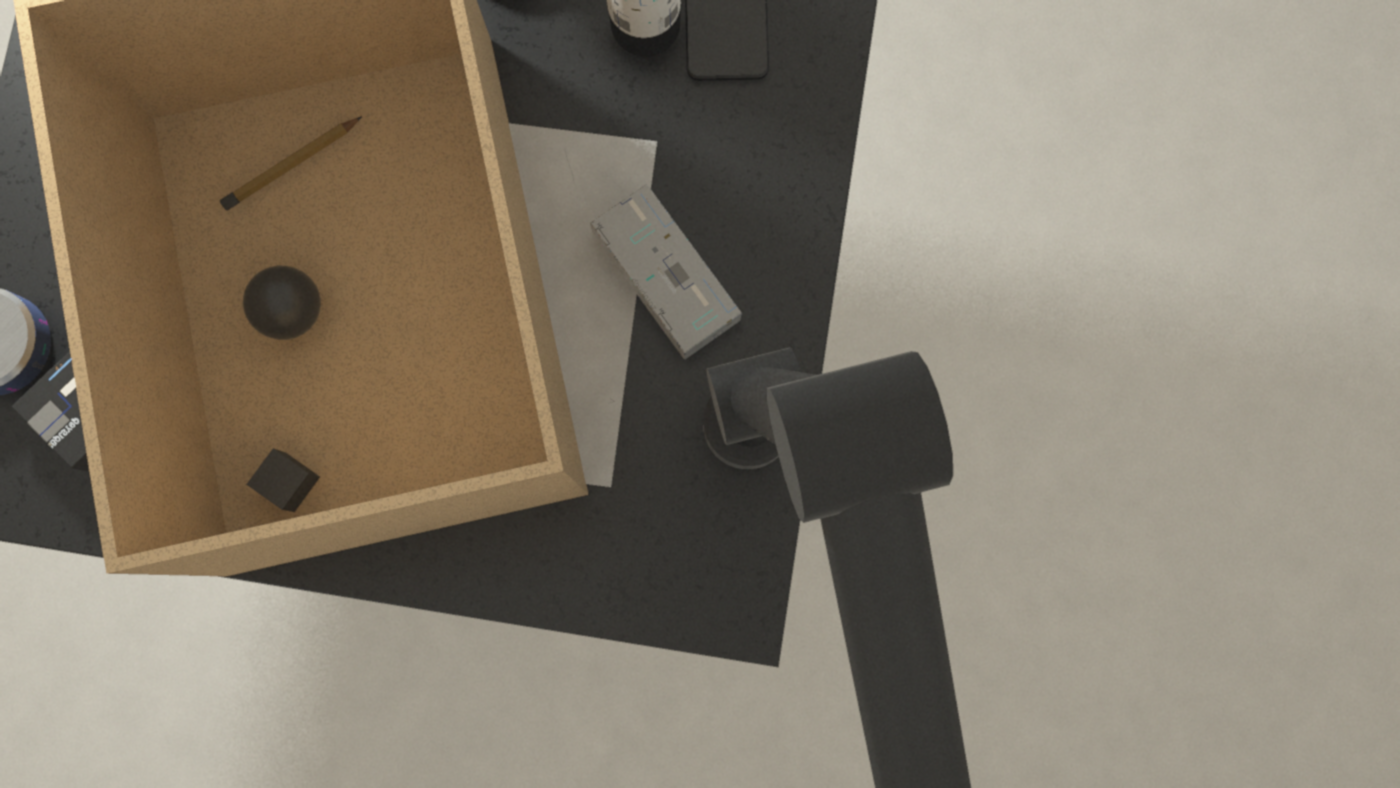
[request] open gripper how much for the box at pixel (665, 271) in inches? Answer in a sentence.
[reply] The span of the box at pixel (665, 271) from edge to edge is 2.3 inches.
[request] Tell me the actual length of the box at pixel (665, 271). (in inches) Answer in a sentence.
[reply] A ruler laid along the box at pixel (665, 271) would read about 5.4 inches.
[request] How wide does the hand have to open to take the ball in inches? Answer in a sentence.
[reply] In reality, the ball is 2.3 inches wide.
